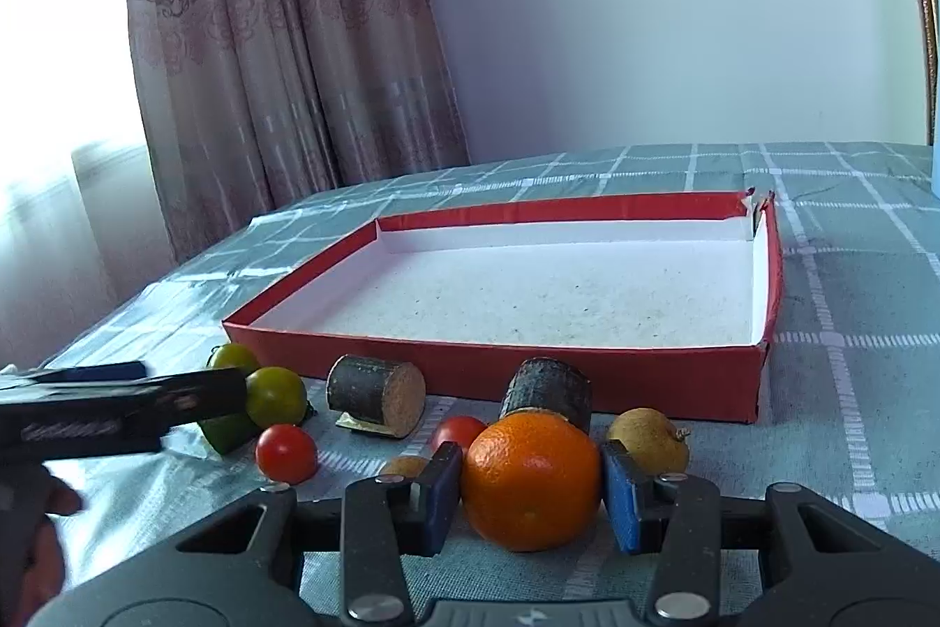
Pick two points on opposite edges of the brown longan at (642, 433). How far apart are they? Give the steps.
Physical span ~ 2.7 cm
Endpoints: (618, 415), (686, 468)
Span in pixels = sqrt((686 - 618)**2 + (468 - 415)**2) = 86 px
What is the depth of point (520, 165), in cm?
68.8
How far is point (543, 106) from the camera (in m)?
1.270
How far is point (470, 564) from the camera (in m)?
0.155
